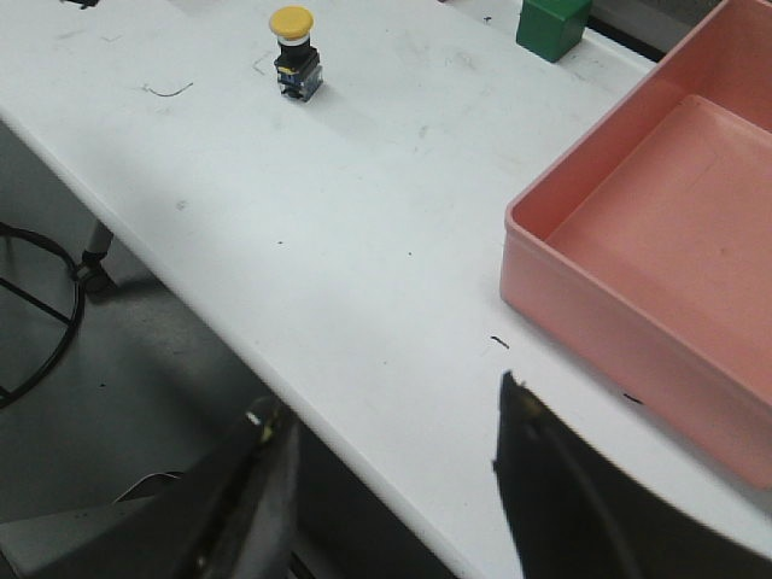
How far must the end effector move forward until its tips are level with the pink bin at [639, 250]? Answer in inches. Answer in JSON.
Answer:
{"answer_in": 14}
Is the pink bin at [639, 250] left or right of the robot hand? Answer in JSON.
Answer:
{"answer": "right"}
